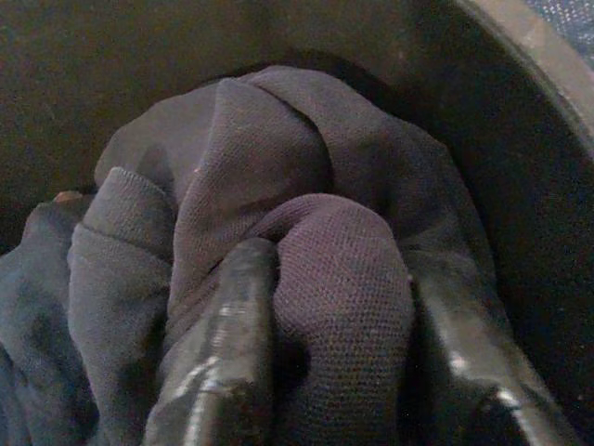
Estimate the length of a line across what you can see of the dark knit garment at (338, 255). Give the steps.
Physical size ≈ 12.8 cm
Edges: (70, 255), (489, 255)
Apparent size = 489 - 70 = 419 px
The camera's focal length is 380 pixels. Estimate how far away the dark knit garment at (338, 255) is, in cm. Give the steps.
Distance from the camera = focal length × physical size / apparent size = 380 × 12.8 / 419 = 11.6 cm
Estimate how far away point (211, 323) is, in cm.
6.2
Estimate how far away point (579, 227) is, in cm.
8.0
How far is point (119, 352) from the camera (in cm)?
10.2
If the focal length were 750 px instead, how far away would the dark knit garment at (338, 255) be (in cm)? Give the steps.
Distance from the camera = focal length × physical size / apparent size = 750 × 12.8 / 419 = 22.9 cm
